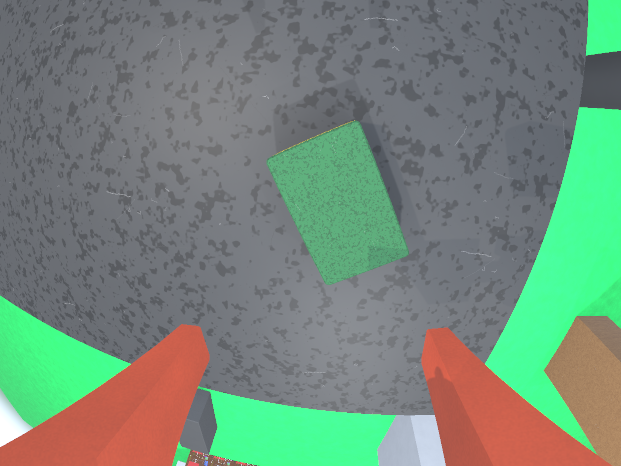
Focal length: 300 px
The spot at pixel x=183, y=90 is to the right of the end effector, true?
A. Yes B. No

B. No

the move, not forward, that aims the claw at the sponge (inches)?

0.3in right, 0.6in up

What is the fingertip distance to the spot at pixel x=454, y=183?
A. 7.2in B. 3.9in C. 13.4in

A. 7.2in

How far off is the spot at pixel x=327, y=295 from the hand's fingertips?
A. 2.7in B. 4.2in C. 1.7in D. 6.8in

D. 6.8in

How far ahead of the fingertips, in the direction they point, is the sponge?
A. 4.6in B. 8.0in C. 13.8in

A. 4.6in

